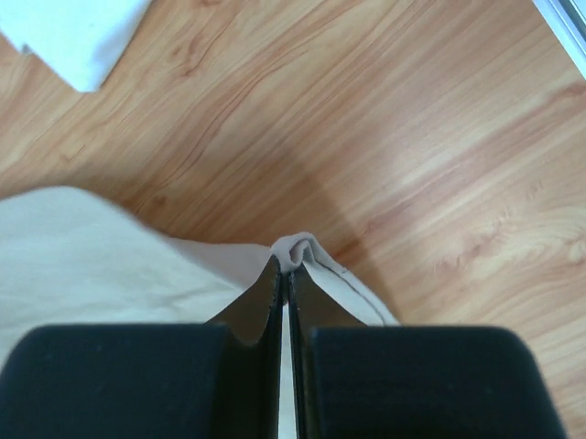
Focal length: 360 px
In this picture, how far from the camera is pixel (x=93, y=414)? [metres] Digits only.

0.030

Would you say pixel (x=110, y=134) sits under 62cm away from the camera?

Yep.

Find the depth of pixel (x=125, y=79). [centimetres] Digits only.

24.7

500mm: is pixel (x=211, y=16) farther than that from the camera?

Nope.

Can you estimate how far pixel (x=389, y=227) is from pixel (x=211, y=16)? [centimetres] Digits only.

18.2

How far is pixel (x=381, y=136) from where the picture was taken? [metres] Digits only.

0.228

